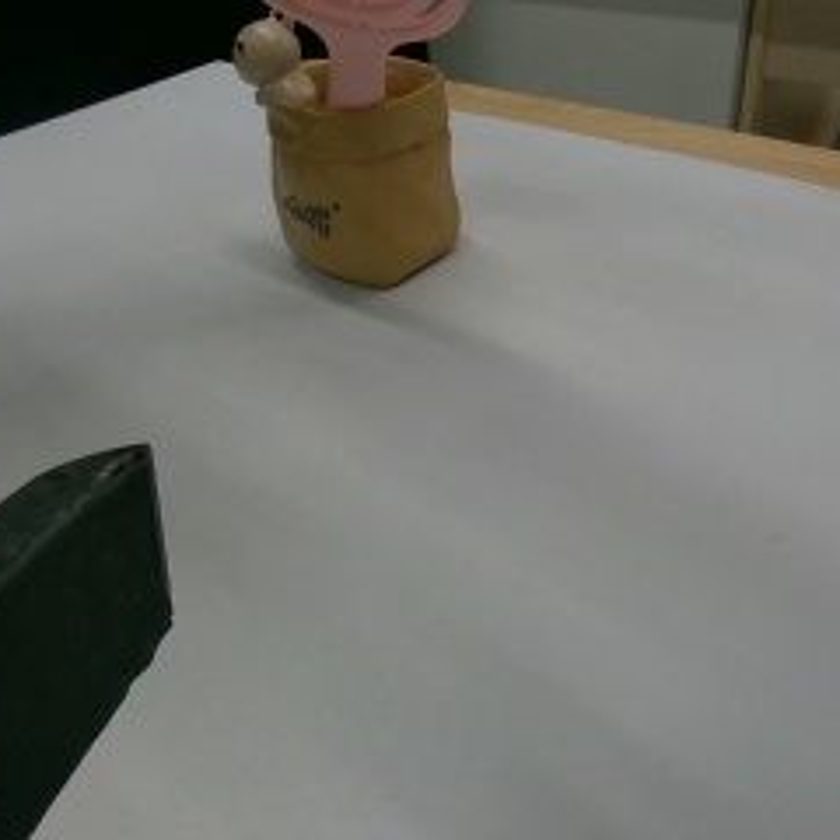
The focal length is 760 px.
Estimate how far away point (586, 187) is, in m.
0.396
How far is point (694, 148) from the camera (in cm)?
46.4
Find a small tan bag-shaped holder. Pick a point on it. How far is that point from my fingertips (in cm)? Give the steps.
Where the fingertips would meet: at (527, 463), depth ≈ 11.2 cm
Small tan bag-shaped holder: at (362, 162), depth ≈ 29.8 cm
Ahead = object depth - fingertip depth = 29.8 - 11.2 = 18.6 cm
Right of the fingertips ≈ -5.0 cm
Down from the fingertips ≈ -10.7 cm
Total distance = √(ahead² + right² + down²) = √(18.6² + (-5.0)² + (-10.7)²) = 22.0 cm
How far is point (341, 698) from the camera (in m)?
0.185
